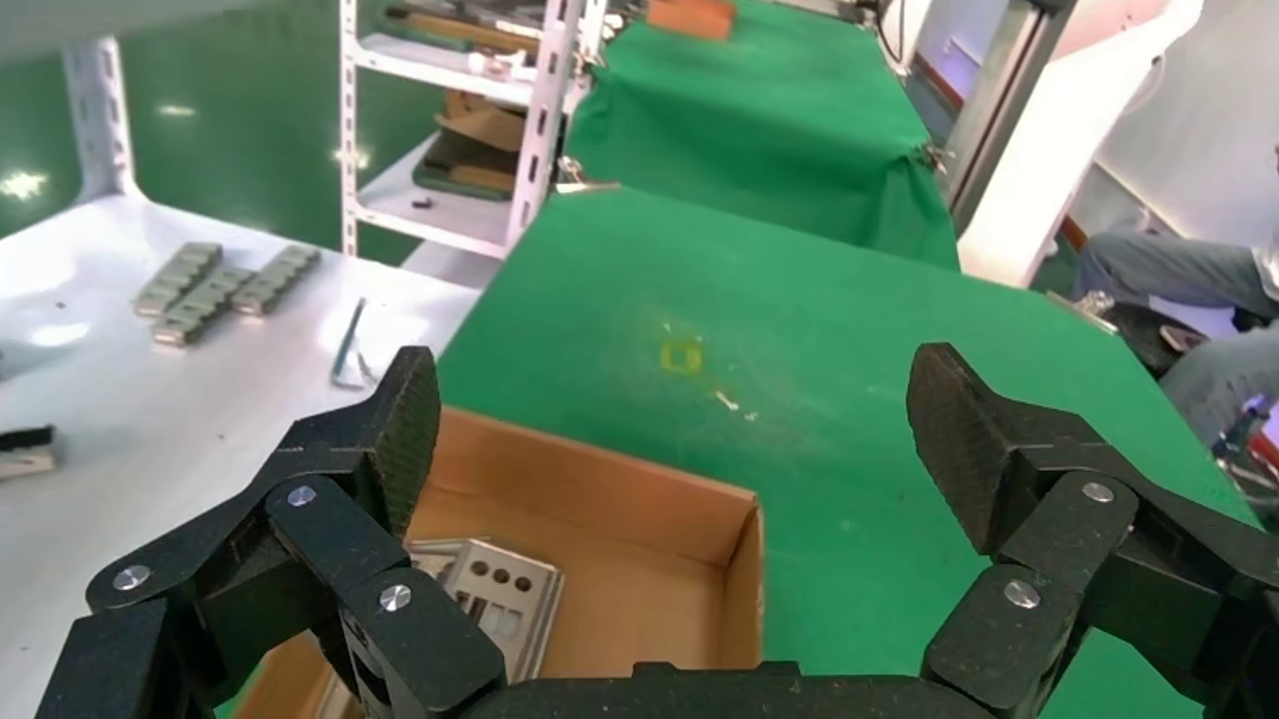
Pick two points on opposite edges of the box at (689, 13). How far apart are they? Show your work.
Real size ≈ 18.1 cm
Opposite edges: (649, 3), (732, 24)
Size in the image = √((732 - 649)² + (24 - 3)²) = 86 px
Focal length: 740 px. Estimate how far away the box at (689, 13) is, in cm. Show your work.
Depth = focal length × real size / size in the image = 740 × 18.1 / 86 = 155.7 cm
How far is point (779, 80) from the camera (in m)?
1.395
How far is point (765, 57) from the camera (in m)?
1.548
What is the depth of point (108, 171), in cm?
80.8
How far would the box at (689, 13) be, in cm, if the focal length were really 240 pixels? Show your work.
Depth = focal length × real size / size in the image = 240 × 18.1 / 86 = 50.5 cm
